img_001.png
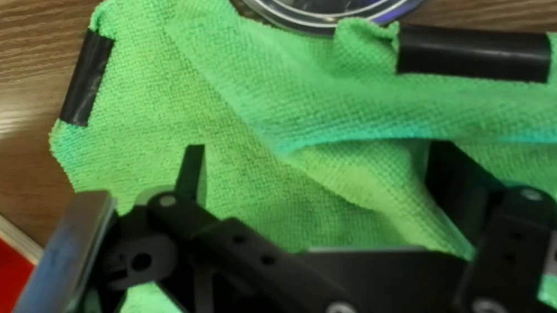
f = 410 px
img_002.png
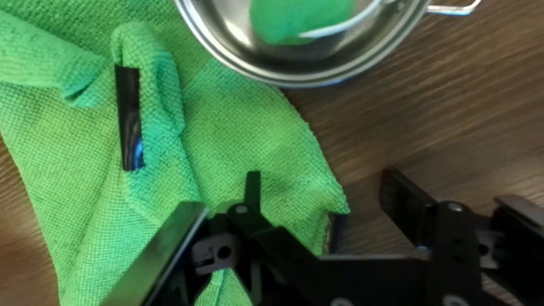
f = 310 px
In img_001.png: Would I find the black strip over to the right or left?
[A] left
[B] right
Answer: B
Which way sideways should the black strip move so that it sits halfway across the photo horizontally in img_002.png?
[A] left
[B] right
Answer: B
